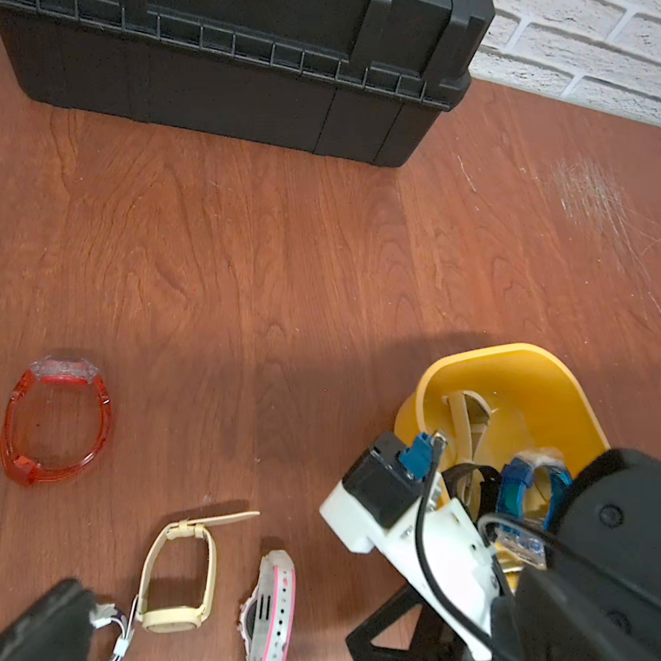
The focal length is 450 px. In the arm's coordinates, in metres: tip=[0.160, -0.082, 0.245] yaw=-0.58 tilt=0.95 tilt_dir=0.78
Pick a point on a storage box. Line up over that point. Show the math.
Storage box: pixel (290, 33)
Where the gripper would land: (214, 570)
Offset right in the image ~ 0.018 m
Offset up in the image ~ 0.368 m
Image right, in the arm's axes = (cos(yaw), sin(yaw)) = (cos(-0.58), sin(-0.58)) = (0.836, -0.548)
Image up, in the arm's axes = (-sin(yaw), cos(yaw)) = (0.548, 0.836)
Move = offset right * image right + offset up * image up = 0.018 * (0.836, -0.548) + 0.368 * (0.548, 0.836) = (0.217, 0.298) m
Target = tip + move = (0.160, -0.082) + (0.217, 0.298) = (0.377, 0.216) m
Distance to move = sqrt(0.217**2 + 0.298**2) = 0.369 m
Already lined up (within 0.02 m)? 0.369 >= 0.02, so no
